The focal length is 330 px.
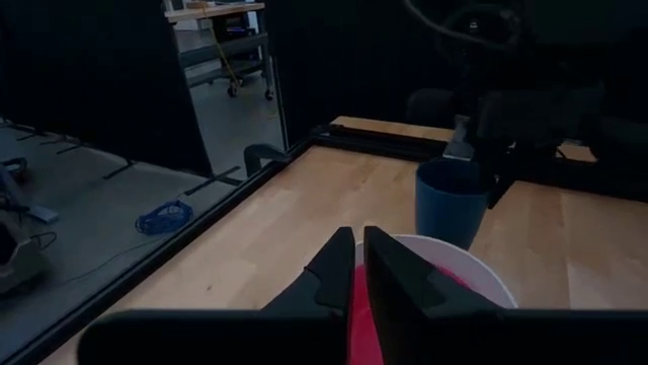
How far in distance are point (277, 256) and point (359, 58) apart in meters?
0.898

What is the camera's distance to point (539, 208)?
1.692 feet

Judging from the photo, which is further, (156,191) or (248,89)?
(248,89)

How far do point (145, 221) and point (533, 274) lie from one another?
1.883m

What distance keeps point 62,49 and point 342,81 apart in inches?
88.02

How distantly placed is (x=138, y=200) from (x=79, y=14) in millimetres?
1211

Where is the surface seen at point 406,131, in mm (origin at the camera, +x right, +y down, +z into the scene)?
(188, -129, 773)

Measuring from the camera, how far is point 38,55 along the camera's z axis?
2427 mm

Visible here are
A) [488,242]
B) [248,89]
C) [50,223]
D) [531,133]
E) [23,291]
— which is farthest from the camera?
[248,89]

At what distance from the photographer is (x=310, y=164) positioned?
67.2 cm

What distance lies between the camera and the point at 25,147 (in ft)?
9.764

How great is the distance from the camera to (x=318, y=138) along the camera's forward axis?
0.752 m

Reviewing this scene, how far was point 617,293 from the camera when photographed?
37.4 cm

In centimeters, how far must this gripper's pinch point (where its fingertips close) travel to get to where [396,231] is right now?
38.9

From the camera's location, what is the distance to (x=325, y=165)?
2.194 feet

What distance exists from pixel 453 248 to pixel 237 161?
222.3 cm

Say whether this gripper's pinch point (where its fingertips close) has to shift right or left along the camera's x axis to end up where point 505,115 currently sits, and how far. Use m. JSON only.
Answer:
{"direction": "right", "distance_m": 0.123}

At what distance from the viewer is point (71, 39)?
2165mm

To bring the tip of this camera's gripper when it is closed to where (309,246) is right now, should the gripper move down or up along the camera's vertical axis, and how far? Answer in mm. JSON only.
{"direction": "down", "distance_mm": 68}

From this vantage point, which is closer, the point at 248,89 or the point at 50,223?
the point at 50,223

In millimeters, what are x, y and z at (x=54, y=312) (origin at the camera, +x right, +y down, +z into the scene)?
(-1167, 543, 1388)

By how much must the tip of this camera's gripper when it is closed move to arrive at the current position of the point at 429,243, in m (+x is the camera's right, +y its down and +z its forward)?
(0.086, 0.035, 0.195)

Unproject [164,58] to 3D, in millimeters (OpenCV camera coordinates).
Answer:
(-952, -748, 1910)

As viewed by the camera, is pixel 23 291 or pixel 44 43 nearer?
pixel 23 291

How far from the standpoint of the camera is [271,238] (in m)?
0.487

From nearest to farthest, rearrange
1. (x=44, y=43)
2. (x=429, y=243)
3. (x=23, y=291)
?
(x=429, y=243) → (x=23, y=291) → (x=44, y=43)

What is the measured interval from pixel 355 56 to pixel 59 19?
7.195 feet
